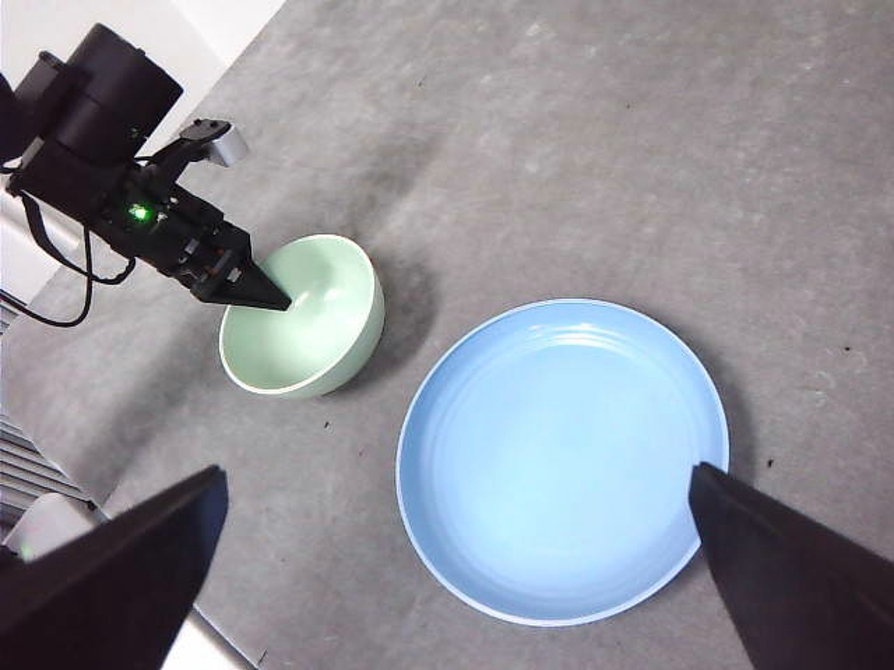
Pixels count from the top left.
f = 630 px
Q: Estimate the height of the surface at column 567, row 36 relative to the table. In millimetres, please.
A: Roughly 0 mm
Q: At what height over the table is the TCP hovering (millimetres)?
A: Roughly 256 mm
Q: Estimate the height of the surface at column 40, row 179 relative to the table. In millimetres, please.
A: Roughly 214 mm
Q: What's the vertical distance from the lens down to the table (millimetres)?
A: Roughly 368 mm
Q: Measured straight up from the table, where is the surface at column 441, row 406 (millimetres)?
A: Roughly 19 mm
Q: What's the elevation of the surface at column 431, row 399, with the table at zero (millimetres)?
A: Roughly 26 mm
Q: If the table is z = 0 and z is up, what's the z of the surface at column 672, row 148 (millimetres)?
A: Roughly 0 mm
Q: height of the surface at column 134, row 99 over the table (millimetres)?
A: Roughly 212 mm
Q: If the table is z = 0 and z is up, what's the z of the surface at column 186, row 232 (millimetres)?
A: Roughly 133 mm
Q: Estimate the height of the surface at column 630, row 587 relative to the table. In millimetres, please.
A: Roughly 15 mm
